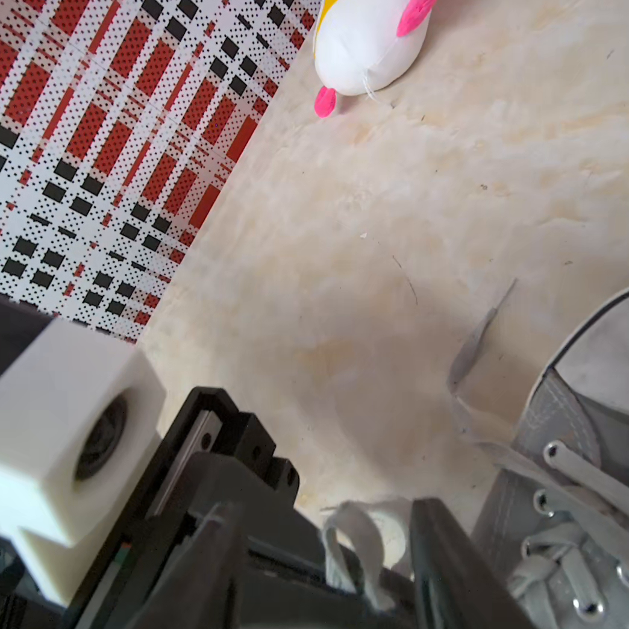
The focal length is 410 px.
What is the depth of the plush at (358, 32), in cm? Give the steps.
True size ≈ 9.4 cm
Edges: (315, 32), (426, 32)
Size in the image = 426 - 315 = 111 px
Depth = focal length * true size / size in the image = 410 * 9.4 / 111 = 34.7 cm
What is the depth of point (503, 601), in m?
0.066
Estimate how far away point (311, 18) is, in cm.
62.5
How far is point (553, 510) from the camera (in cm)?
14.1
